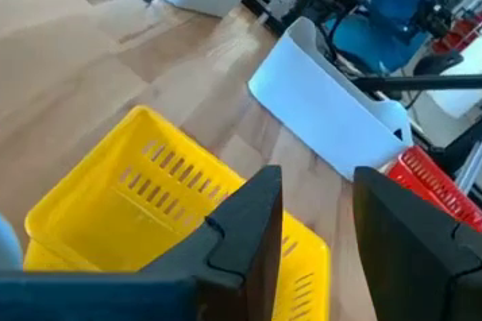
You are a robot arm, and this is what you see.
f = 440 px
Is the yellow basket @ (145, 186) right of the gripper or left of it?
Answer:
left
How far to go forward till I'm level with the yellow basket @ (145, 186), in inches?
Answer:
5.7in
